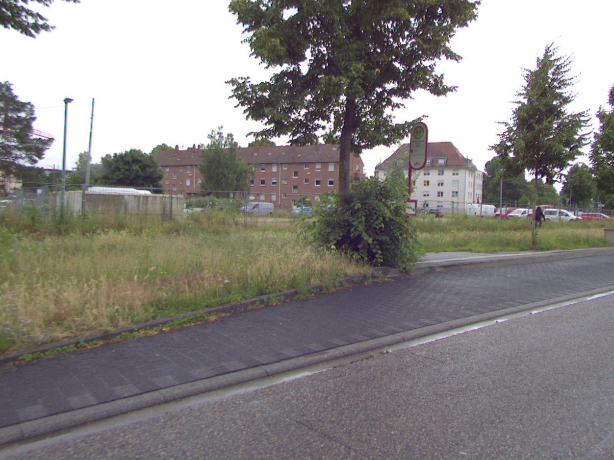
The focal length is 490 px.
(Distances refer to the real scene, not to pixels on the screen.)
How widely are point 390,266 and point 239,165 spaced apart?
6820 cm

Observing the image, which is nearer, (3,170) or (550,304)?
(550,304)

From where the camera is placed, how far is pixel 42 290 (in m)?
6.15

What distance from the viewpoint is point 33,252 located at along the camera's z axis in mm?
10029

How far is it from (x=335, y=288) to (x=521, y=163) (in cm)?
1441

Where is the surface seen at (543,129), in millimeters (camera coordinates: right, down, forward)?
(8488, -3476, 17451)

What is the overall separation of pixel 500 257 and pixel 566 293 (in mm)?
4393

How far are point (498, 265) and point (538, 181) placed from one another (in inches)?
276

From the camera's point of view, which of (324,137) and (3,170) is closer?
(324,137)

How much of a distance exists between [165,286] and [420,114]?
28.4 feet

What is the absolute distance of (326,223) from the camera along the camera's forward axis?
1130cm

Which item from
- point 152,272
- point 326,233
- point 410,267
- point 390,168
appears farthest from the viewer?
point 390,168

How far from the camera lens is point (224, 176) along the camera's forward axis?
247 feet

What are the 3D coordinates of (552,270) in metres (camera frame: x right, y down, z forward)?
(6.15, 0.98, 12.27)

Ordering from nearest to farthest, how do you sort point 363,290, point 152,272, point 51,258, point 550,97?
1. point 152,272
2. point 363,290
3. point 51,258
4. point 550,97

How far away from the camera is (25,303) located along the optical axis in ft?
19.5

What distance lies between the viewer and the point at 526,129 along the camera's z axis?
60.5 ft

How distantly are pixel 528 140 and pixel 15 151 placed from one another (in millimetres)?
69162

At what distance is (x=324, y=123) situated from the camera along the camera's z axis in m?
11.1

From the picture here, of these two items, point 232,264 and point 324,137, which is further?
point 324,137

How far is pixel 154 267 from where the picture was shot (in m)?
8.39

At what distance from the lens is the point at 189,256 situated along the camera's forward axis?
9.34 meters

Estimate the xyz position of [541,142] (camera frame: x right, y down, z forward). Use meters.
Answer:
(8.77, -3.17, 18.19)
